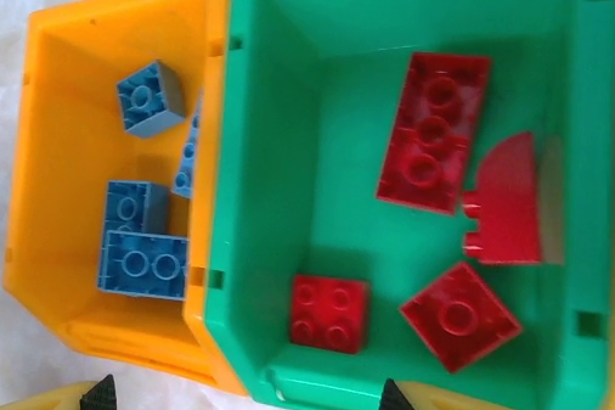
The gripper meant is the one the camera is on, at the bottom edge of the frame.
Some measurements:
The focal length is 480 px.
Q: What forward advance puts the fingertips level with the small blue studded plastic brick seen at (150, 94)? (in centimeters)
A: 20.5 cm.
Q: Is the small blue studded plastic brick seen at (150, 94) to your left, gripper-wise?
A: Yes.
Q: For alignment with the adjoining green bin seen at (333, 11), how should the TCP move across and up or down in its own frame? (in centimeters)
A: Right 3.8 cm and up 6.6 cm.
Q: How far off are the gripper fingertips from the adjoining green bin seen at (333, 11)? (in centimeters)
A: 16.7 cm.
